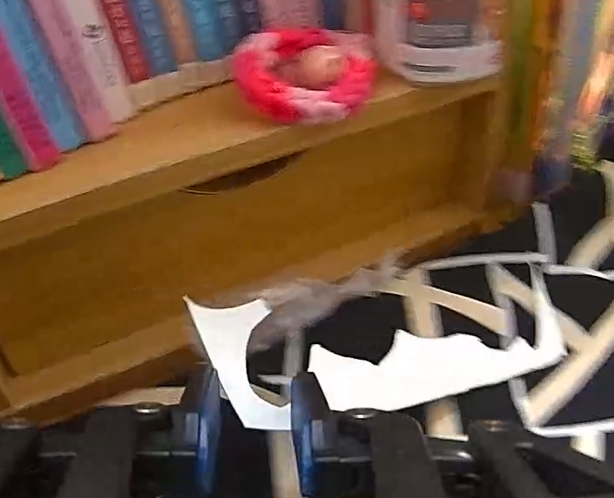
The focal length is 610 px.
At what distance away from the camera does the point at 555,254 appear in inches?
9.73

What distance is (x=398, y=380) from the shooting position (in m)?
0.213

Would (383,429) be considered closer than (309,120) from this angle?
Yes

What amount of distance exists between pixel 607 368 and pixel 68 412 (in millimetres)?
211

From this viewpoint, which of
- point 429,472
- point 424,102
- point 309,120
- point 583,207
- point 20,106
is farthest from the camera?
point 583,207

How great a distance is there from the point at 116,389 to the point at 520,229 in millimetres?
181

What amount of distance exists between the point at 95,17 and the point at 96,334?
0.121m

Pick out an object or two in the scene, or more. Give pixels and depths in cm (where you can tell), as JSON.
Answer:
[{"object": "torn white paper scrap", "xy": [237, 360]}, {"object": "wooden shelf", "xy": [98, 173], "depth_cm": 18.7}]

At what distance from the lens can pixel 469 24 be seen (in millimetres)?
209

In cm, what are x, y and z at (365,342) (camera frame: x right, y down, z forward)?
(2.2, 3.5, 22.7)

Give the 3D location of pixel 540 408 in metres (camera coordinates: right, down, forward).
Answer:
(0.086, 0.058, 0.205)

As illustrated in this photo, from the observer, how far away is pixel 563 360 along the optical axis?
221 millimetres

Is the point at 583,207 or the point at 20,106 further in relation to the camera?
the point at 583,207

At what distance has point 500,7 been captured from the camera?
21.3cm

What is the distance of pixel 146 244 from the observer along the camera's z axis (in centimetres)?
21.7

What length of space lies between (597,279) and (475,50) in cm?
11.2

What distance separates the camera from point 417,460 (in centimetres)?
8.3

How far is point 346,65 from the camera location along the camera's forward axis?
0.707 ft
